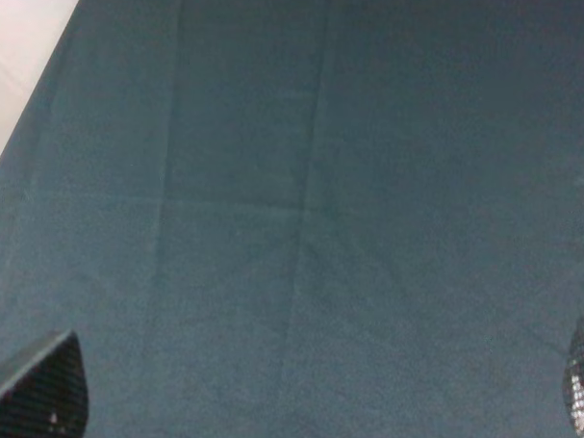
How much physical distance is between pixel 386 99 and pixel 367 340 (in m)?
0.20

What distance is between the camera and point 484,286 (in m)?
0.38

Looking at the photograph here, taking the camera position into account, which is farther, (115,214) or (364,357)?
(115,214)

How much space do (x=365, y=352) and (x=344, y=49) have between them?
26.6cm

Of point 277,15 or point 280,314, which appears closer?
point 280,314

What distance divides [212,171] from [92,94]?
124mm

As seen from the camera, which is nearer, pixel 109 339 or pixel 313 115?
pixel 109 339

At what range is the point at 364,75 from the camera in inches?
19.02

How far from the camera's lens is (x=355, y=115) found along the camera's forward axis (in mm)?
460

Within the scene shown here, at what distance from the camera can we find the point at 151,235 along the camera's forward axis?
40.0cm

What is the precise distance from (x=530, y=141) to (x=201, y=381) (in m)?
0.30

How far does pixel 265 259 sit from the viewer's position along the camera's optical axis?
391mm

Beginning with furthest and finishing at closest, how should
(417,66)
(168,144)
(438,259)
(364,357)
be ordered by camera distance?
(417,66), (168,144), (438,259), (364,357)

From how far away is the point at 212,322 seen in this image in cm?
36.8

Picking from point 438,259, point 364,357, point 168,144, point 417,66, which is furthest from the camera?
point 417,66

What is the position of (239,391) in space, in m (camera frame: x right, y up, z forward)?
(-0.031, -0.101, 0.345)

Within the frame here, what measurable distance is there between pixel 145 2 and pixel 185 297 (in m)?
0.29

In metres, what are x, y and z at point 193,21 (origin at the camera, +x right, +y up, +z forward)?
(-0.086, 0.172, 0.514)

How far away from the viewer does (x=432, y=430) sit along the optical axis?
1.099 feet

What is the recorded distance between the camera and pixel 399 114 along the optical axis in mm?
461

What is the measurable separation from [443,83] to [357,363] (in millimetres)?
249

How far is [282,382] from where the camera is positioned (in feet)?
1.14

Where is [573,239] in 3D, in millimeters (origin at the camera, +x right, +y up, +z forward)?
(193, -14, 403)
